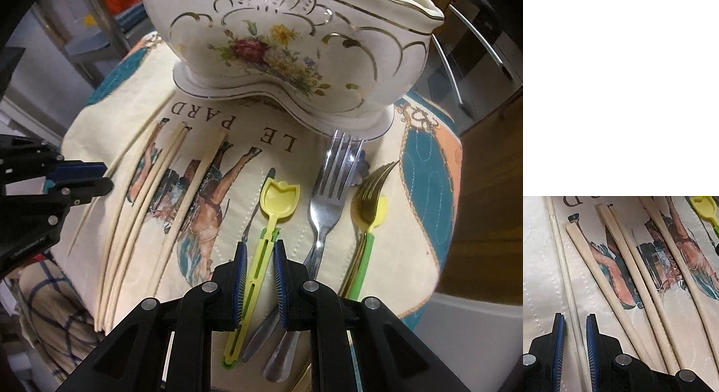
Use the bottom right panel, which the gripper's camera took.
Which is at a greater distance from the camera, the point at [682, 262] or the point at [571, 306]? The point at [682, 262]
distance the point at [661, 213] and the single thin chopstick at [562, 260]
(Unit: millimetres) About 86mm
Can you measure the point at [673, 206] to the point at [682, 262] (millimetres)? About 49mm
